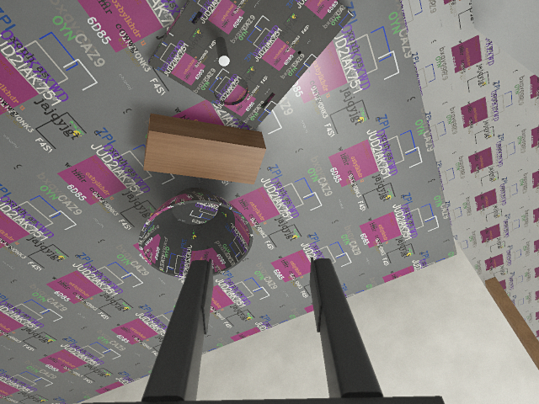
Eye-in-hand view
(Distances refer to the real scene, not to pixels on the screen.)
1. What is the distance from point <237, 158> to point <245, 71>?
4 inches
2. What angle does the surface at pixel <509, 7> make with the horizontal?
90°
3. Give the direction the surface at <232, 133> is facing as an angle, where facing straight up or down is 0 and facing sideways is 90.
90°
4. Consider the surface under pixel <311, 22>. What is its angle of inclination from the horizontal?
0°
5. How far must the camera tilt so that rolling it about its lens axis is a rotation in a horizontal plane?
43°
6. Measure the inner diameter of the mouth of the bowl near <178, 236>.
5 inches
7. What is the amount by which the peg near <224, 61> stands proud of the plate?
2 inches
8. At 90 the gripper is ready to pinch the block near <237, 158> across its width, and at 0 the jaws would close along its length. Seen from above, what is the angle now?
17°
